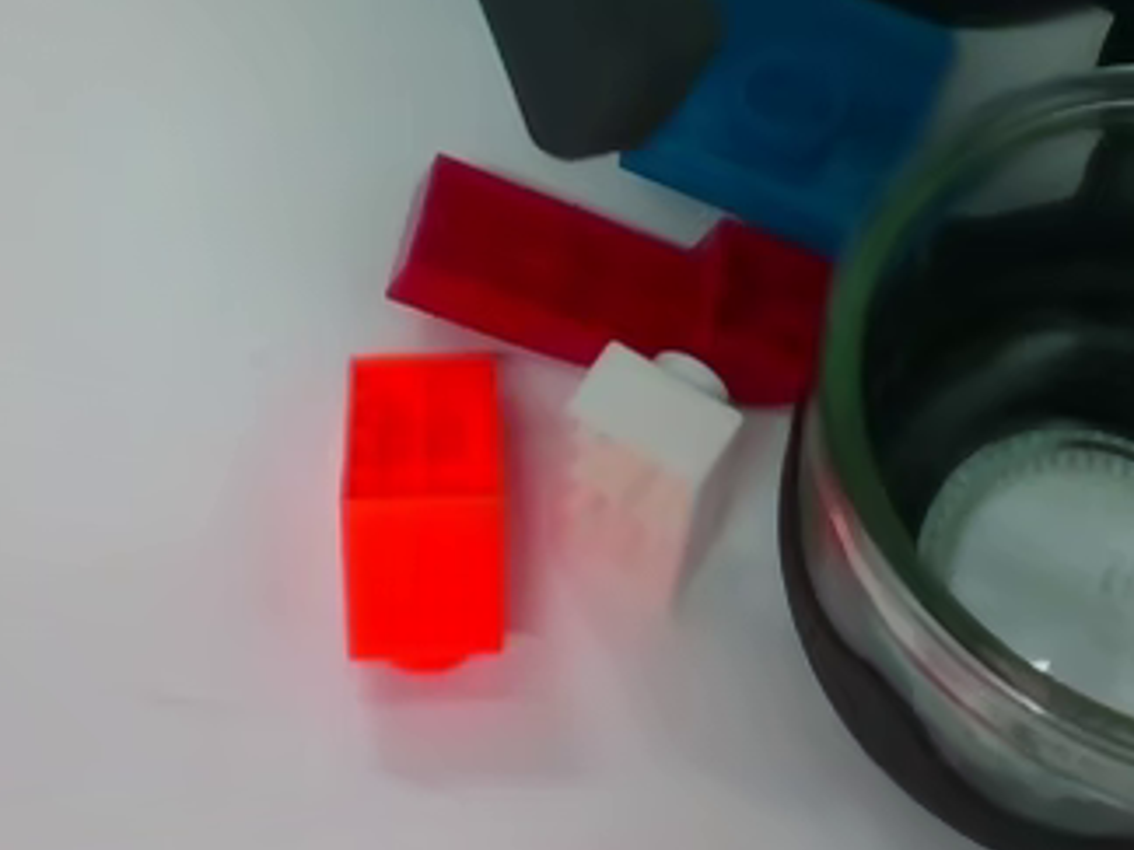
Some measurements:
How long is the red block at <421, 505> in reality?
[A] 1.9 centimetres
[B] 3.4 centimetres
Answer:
B
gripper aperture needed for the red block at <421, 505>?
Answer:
1.6 centimetres
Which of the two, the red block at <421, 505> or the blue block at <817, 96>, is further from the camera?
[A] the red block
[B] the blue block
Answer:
B
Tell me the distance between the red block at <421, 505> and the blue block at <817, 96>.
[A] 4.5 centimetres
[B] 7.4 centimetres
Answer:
B
